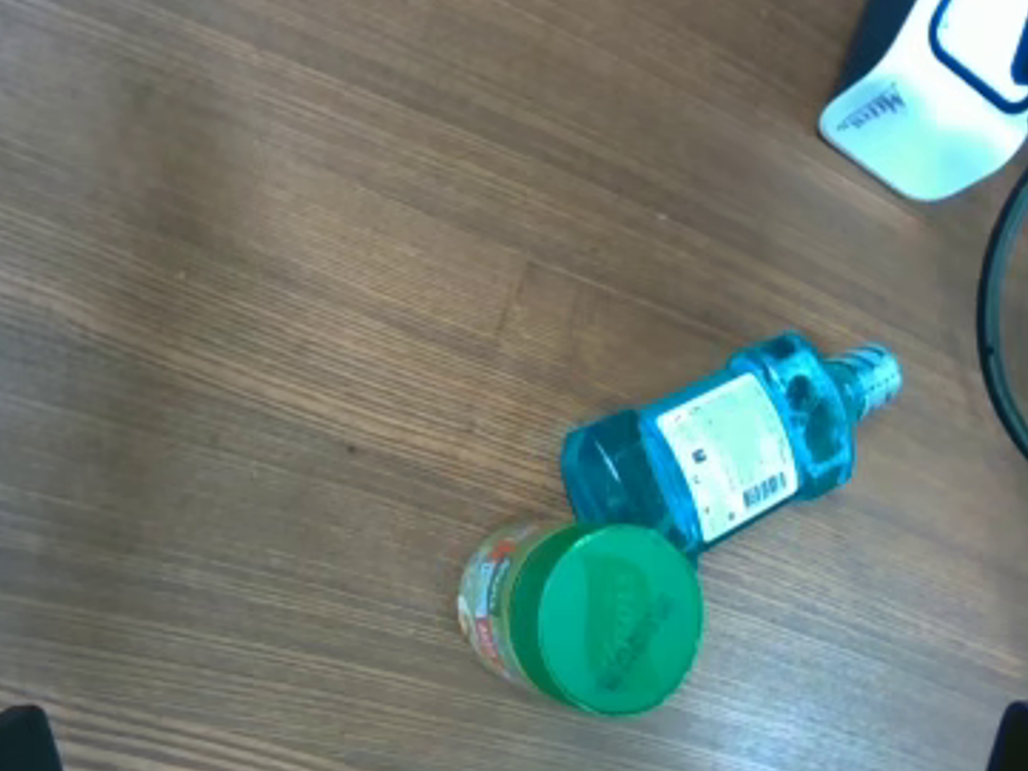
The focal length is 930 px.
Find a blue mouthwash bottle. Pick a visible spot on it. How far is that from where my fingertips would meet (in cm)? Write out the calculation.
Where the fingertips would meet: pixel (520, 754), depth ≈ 9.5 cm
Blue mouthwash bottle: pixel (687, 465), depth ≈ 38.9 cm
Ahead = object depth - fingertip depth = 38.9 - 9.5 = 29.4 cm
Right of the fingertips ≈ 6.7 cm
Down from the fingertips ≈ -1.8 cm
Distance = sqrt(ahead^2 + right^2 + down^2) = sqrt(29.4^2 + 6.7^2 + (-1.8)^2) = 30.2 cm
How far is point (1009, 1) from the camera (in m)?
0.430
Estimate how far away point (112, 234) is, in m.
0.342
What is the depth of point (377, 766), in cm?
36.3
